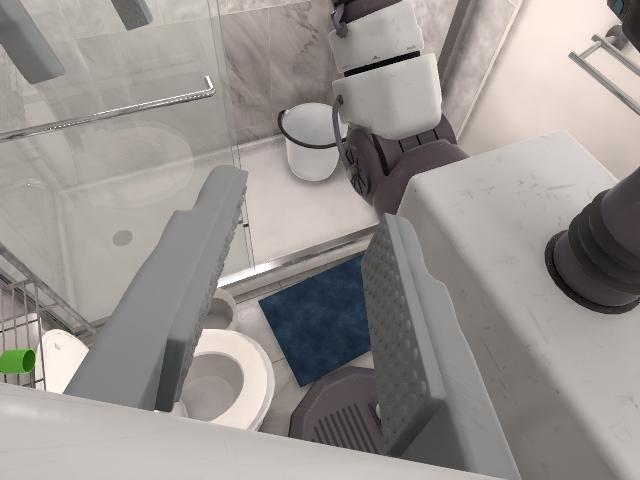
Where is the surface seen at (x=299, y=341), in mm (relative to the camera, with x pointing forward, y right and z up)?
(1767, -88, -437)

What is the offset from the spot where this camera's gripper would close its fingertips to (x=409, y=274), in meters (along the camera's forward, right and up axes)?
(-0.038, 0.027, -0.022)

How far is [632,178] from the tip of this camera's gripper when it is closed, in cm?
19.8

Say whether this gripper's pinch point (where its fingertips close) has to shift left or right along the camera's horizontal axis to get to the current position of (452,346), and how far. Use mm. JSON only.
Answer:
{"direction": "right", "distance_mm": 32}

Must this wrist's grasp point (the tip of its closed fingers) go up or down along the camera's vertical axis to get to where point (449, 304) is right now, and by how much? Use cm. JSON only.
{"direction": "down", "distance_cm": 2.9}

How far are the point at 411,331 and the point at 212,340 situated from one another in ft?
4.188

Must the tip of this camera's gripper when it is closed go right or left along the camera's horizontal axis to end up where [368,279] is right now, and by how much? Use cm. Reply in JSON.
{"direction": "right", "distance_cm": 1.9}

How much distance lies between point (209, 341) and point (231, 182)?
1252 millimetres

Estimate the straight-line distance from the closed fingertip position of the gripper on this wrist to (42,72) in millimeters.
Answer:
202

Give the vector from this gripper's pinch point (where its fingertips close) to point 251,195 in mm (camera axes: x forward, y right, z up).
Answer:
(1974, -350, 217)

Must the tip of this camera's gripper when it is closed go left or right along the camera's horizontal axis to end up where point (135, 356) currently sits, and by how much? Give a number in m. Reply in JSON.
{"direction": "left", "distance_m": 0.024}

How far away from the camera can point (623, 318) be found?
0.905 ft

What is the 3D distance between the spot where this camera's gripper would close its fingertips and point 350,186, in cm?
207.6

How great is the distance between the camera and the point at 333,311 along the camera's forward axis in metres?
1.852

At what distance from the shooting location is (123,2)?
1.042 feet

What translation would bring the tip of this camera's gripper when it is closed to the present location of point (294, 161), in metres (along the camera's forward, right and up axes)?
(1.942, -0.126, 0.386)

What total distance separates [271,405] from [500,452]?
1693mm

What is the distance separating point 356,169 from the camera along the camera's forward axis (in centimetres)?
43.8

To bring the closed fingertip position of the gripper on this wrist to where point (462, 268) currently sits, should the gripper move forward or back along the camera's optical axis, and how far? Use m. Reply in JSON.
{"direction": "forward", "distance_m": 0.159}

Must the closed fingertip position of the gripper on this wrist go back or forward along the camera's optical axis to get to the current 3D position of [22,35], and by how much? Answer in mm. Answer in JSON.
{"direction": "forward", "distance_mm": 81}
